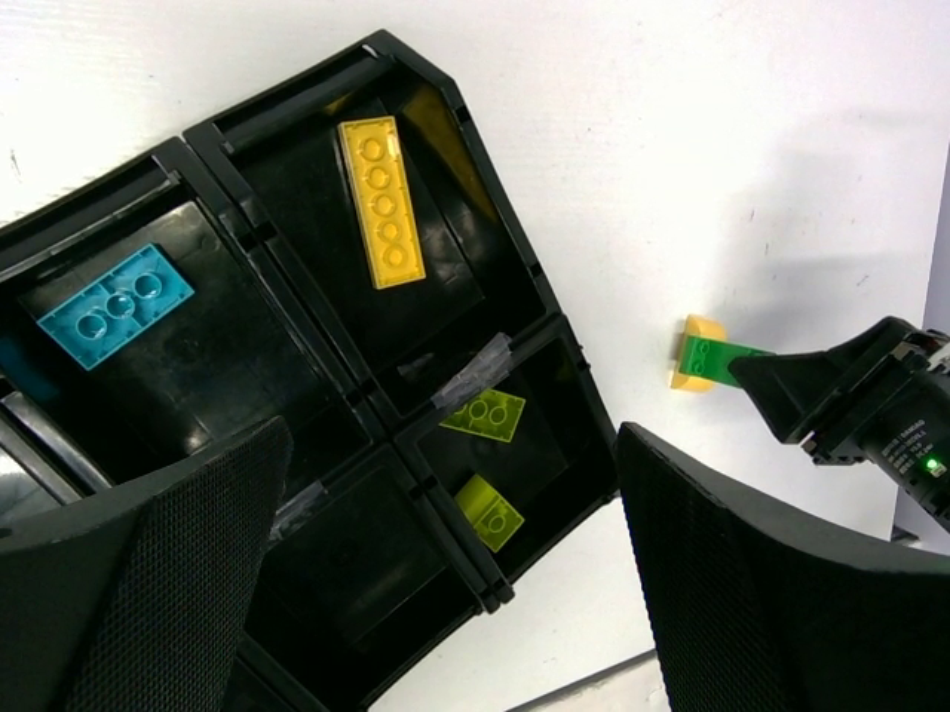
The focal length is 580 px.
Operator: Would a person carrying the blue brick located at (x=143, y=288) over to the yellow lego located at (x=371, y=140) have to move it toward the right or the left side of the photo?
Robot: right
Operator: Which way does the yellow lego located at (x=371, y=140) have to go in the picture to reach the blue brick located at (x=143, y=288)? Up or down?
Robot: down
Operator: is a 60 mm opening between the fingers wide enough for the yellow lego located at (x=371, y=140)? Return a boolean.
Robot: true
Operator: Looking at the gripper camera image, is the blue brick located at (x=143, y=288) wider than 45 mm? Return a boolean.
Robot: false
